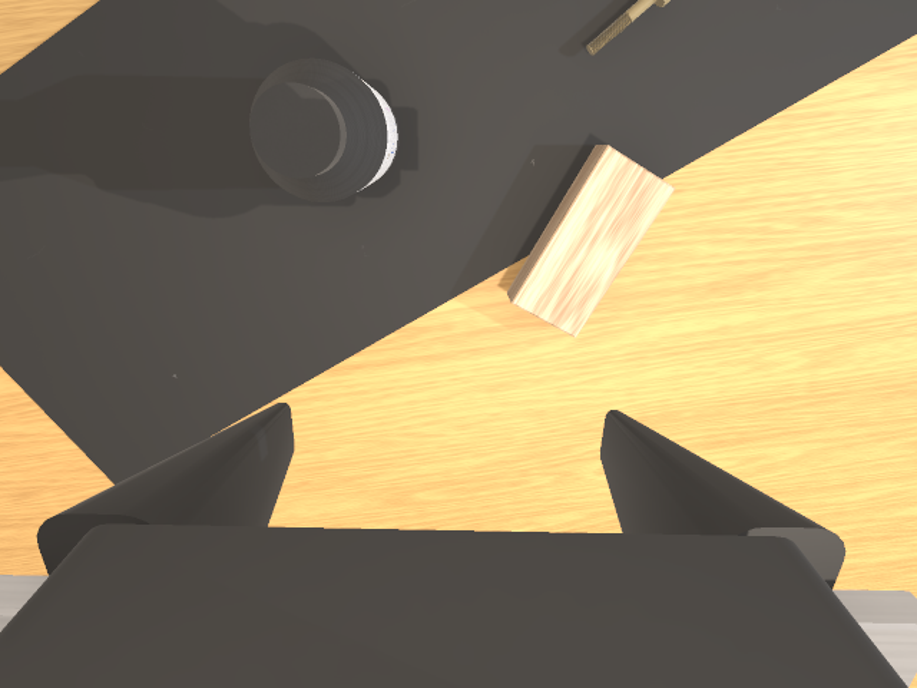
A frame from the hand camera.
Input: If the gripper moves 10cm in the direction it points, is it still short of the block, or not? Write 1 for yes and 0 for no.
Output: 1
Input: Do we move right or left to line up with the block?
Output: right
Input: If you want to line up with the bolt, is it a left or a right move?
Output: right
